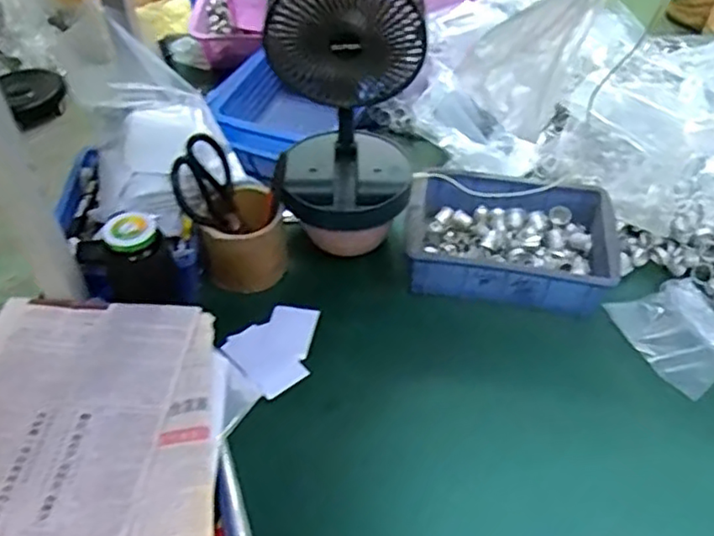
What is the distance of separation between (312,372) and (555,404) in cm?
27.0

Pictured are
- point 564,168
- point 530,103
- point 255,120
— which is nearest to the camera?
point 530,103

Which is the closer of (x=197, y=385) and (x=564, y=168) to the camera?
(x=197, y=385)

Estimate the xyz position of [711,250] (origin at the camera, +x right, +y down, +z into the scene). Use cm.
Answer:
(44.6, -2.2, 80.5)

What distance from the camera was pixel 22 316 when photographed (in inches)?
25.13

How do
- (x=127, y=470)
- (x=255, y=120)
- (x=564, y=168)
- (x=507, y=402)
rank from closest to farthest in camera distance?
(x=127, y=470), (x=507, y=402), (x=564, y=168), (x=255, y=120)

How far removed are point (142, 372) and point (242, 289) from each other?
22.5 cm

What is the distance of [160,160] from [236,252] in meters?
0.143

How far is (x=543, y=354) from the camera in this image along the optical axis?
74.4cm

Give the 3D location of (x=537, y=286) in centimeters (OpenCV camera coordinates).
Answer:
(21.0, 2.2, 74.8)

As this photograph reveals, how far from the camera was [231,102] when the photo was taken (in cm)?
95.9

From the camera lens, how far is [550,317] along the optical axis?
77.1 centimetres

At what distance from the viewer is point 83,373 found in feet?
1.943

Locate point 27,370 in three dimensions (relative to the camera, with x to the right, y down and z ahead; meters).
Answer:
(-0.307, 0.096, 0.596)

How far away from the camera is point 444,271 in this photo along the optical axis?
2.453 ft

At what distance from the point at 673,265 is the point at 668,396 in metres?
0.197

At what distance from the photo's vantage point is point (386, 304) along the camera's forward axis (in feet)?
2.576

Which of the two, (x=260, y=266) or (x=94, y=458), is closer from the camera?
(x=94, y=458)

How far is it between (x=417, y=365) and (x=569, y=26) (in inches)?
16.01

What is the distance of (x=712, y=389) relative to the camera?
0.691 meters

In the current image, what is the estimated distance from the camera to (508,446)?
2.228ft

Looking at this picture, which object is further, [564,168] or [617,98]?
[564,168]

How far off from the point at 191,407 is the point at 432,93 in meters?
0.523
